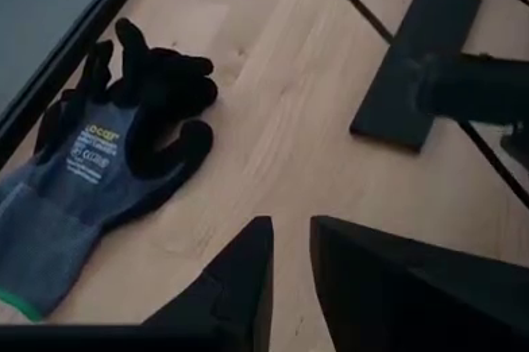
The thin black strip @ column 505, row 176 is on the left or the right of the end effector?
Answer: The answer is right.
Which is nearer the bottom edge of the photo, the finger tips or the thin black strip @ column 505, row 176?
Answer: The finger tips are nearer the bottom of the photo than the thin black strip @ column 505, row 176.
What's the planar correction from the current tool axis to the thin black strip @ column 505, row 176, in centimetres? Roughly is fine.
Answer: It's 14 cm right and 4 cm down in the gripper's frame.
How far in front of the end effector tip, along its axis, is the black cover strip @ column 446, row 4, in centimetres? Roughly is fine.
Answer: Still 27 cm.
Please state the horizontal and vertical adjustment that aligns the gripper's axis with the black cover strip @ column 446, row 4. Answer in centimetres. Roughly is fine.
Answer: You'd move 14 cm right and 6 cm up.
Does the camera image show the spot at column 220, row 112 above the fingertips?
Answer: Yes.
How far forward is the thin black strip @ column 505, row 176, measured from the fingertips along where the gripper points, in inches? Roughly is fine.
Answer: 6 in.
